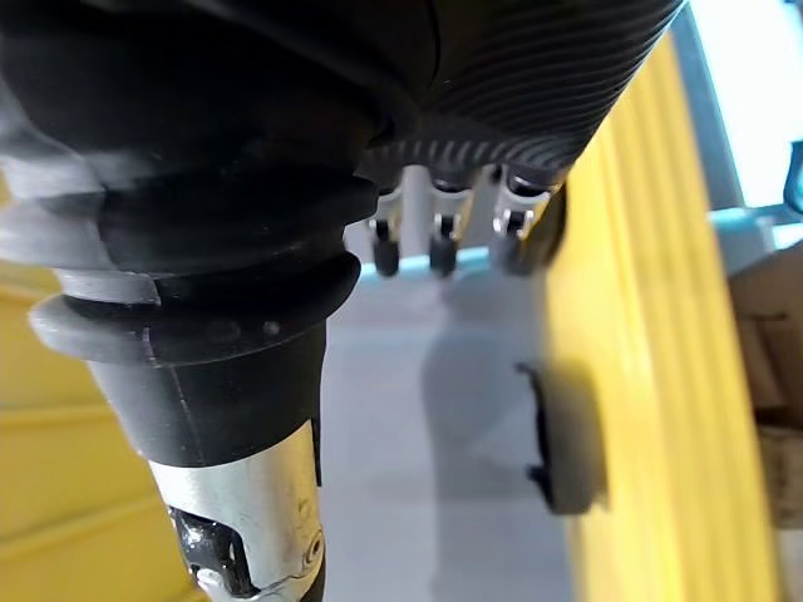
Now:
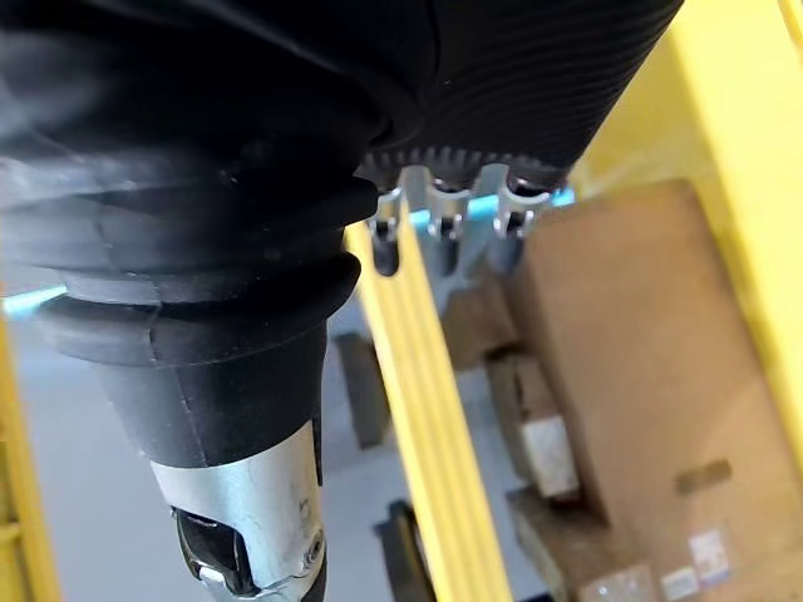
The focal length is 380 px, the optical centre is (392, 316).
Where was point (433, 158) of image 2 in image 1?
on the gripper
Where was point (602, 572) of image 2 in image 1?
out of view
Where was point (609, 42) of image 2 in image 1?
on the gripper
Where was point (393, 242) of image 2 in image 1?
on the gripper
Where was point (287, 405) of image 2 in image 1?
on the gripper
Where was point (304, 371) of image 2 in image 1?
on the gripper
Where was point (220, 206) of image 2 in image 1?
on the gripper
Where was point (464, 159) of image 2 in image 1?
on the gripper
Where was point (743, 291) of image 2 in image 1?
out of view
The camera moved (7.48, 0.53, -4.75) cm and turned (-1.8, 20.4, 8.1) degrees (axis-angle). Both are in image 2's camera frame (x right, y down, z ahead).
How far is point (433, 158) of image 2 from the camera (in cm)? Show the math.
Match in image 1: it moves with the camera, so can't triangulate
Depth by eye ≈ 9.8 cm
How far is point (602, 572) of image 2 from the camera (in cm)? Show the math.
Match in image 1: out of view, so can't triangulate
Depth by eye ≈ 37.0 cm
